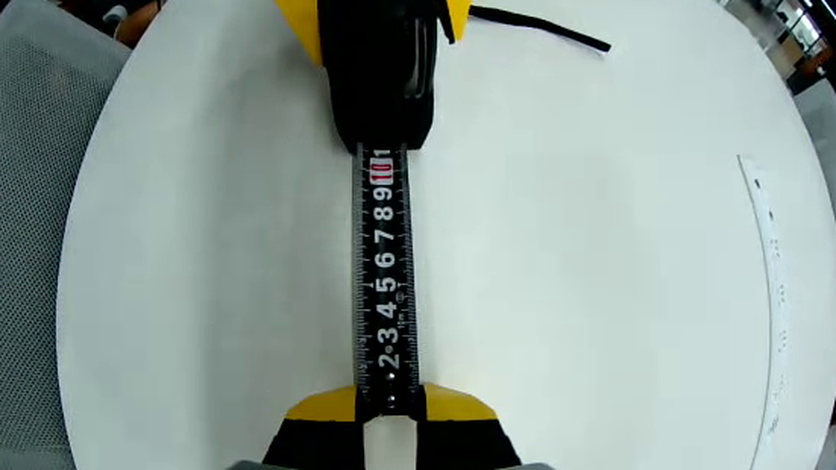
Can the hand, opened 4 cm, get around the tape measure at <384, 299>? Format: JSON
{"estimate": true}
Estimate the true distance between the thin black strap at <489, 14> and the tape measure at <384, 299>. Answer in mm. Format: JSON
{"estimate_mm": 204}
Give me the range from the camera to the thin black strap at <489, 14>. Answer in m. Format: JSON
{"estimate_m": 0.180}
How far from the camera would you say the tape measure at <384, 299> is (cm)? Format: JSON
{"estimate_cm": 12.1}
